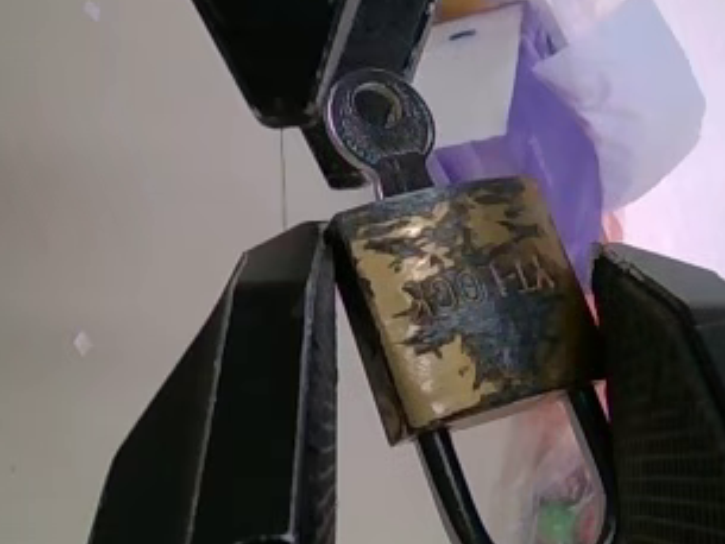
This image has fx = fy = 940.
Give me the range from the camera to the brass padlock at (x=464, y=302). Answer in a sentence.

In camera coordinates, the brass padlock at (x=464, y=302) has a depth of 97 millimeters.

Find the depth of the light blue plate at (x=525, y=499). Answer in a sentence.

I can't tell, because I don't see any light blue plate.

